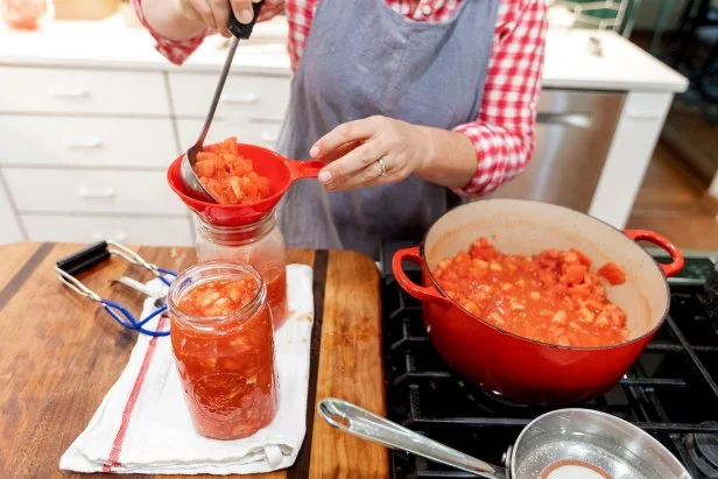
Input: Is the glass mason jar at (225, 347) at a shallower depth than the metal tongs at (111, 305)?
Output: Yes
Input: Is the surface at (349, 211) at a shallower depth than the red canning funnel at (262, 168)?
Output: No
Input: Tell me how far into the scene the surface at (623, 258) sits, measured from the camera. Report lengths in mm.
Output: It's roughly 895 millimeters from the lens.
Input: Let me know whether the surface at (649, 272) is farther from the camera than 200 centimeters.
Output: No
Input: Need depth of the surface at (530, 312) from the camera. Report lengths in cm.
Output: Somewhere near 86.2 centimeters.
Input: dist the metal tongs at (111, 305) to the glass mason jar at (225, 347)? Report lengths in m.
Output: Looks like 0.232 meters.
